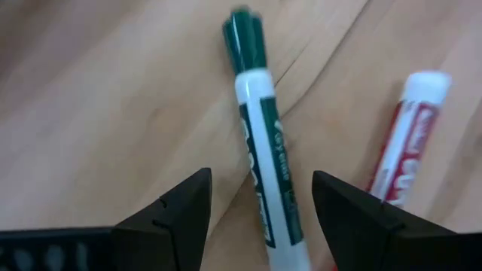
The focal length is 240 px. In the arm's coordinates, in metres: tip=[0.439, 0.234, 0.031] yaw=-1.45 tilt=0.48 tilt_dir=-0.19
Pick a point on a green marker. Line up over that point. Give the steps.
Green marker: at (265, 157)
Spot straight below the gripper: (265, 180)
Gap right in the picture ~ -0.002 m
Gap up in the picture ~ 0.010 m
Picture right, in the arm's axes = (cos(yaw), sin(yaw)) = (cos(-1.45), sin(-1.45)) = (0.121, -0.993)
Picture up, in the arm's axes = (-sin(yaw), cos(yaw)) = (0.993, 0.121)
Move = gap right * picture right + gap up * picture up = -0.002 * (0.121, -0.993) + 0.010 * (0.993, 0.121) = (0.010, 0.003) m
Goal = tip + move = (0.439, 0.234) + (0.010, 0.003) = (0.449, 0.237) m
Distance to move = sqrt(0.010**2 + 0.003**2) = 0.010 m
Lined up before the move (within 0.02 m)? 0.010 < 0.02, so yes
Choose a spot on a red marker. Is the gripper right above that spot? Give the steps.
Red marker: at (404, 150)
Spot straight below the gripper: (265, 180)
Gap right in the picture ~ 0.066 m
Gap up in the picture ~ 0.013 m
Picture right, in the arm's axes = (cos(yaw), sin(yaw)) = (cos(-1.45), sin(-1.45)) = (0.121, -0.993)
Picture up, in the arm's axes = (-sin(yaw), cos(yaw)) = (0.993, 0.121)
Move = gap right * picture right + gap up * picture up = 0.066 * (0.121, -0.993) + 0.013 * (0.993, 0.121) = (0.021, -0.064) m
Goal = tip + move = (0.439, 0.234) + (0.021, -0.064) = (0.460, 0.170) m
Distance to move = sqrt(0.021**2 + (-0.064)**2) = 0.067 m
Lined up (within 0.02 m)? 0.067 >= 0.02, so no
